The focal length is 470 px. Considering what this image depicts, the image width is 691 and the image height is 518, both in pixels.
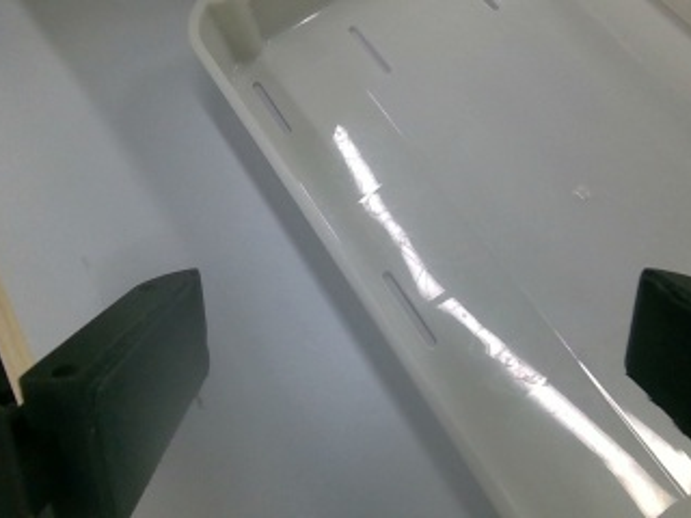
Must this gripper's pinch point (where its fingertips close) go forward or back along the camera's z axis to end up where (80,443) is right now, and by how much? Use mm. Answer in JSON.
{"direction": "back", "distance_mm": 53}

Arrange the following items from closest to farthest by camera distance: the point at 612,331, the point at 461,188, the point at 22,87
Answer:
1. the point at 612,331
2. the point at 461,188
3. the point at 22,87

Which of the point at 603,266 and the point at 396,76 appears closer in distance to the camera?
the point at 603,266

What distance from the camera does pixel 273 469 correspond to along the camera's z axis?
0.175 m

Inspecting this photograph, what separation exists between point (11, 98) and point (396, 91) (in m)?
0.199

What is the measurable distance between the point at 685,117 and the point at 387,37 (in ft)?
0.458

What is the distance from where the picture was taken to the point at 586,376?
17.0 cm

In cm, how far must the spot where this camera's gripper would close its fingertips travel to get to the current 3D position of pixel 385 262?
8.2

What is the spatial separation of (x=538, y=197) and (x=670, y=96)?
0.078m

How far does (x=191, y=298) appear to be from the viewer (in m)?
0.086

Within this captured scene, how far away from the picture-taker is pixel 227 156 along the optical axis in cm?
22.1

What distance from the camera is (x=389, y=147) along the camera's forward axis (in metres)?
0.209

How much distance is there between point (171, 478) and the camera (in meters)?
0.181

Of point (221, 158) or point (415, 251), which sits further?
point (221, 158)

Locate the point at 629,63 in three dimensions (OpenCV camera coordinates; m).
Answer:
(0.130, -0.090, 0.206)

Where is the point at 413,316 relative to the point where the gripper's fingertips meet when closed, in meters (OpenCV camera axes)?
(0.012, 0.016, 0.074)

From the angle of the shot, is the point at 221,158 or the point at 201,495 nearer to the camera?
the point at 201,495

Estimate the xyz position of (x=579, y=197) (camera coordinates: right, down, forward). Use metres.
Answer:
(0.098, -0.026, 0.191)

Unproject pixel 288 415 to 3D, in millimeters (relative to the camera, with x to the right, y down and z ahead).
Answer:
(-22, 60, 180)

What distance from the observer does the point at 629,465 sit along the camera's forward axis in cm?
16.0

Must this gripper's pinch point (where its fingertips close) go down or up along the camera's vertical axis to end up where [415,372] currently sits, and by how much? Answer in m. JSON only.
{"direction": "down", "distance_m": 0.037}

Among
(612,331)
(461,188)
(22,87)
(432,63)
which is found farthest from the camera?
(22,87)

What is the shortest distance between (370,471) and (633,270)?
0.128m

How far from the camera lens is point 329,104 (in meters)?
0.220

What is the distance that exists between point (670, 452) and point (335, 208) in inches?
6.16

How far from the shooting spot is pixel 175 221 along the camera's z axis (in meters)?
0.214

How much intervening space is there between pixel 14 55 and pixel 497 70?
0.253 metres
